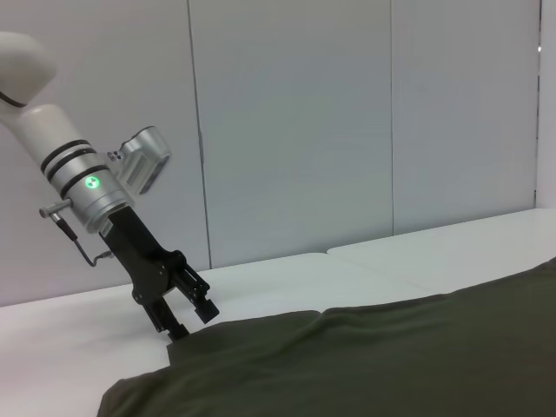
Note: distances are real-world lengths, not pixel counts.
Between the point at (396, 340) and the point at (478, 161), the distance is 71.1 centimeters.
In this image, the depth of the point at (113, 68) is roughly 79.1 centimeters.
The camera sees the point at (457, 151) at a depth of 111.4 centimeters.
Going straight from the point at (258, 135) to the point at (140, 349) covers 44.4 centimeters.
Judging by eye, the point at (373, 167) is 102.6 centimeters from the camera.
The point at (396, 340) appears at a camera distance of 54.7 centimeters.
